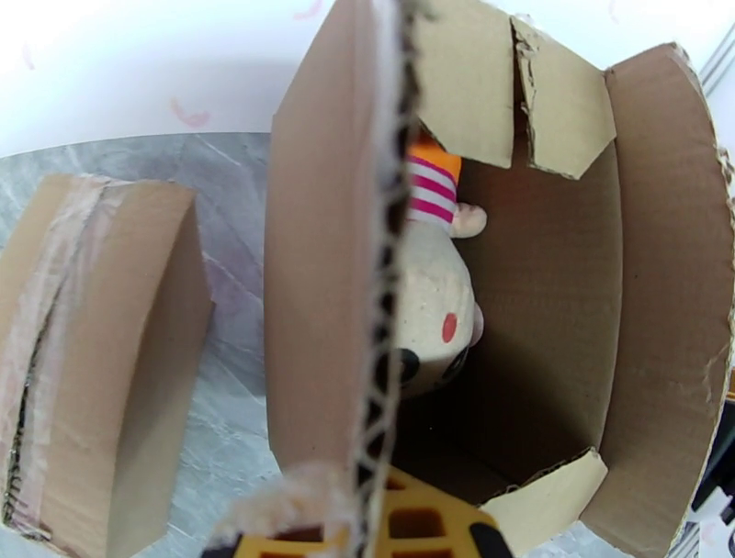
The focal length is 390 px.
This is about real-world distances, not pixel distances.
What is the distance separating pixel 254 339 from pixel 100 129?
36.6 centimetres

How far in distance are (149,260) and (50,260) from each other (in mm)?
70

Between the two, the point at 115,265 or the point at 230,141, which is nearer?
the point at 115,265

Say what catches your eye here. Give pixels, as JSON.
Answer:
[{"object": "toy", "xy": [432, 294]}]

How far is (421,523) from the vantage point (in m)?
0.07

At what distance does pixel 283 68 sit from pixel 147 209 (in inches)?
11.29

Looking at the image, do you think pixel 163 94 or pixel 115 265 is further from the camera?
pixel 163 94

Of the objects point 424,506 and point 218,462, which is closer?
point 424,506

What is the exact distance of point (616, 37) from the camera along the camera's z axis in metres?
0.35

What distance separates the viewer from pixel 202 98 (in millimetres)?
409

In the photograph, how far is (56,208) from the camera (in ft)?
0.62

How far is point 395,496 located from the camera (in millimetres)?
72

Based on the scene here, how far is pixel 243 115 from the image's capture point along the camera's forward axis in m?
0.45

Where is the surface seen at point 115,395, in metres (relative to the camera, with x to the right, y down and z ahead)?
(-0.121, 0.054, 0.158)

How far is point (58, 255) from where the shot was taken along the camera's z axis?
0.18 m

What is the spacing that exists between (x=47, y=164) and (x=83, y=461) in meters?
0.46

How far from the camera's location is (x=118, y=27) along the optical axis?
280 mm

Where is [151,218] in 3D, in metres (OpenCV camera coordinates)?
(-0.124, -0.041, 0.204)
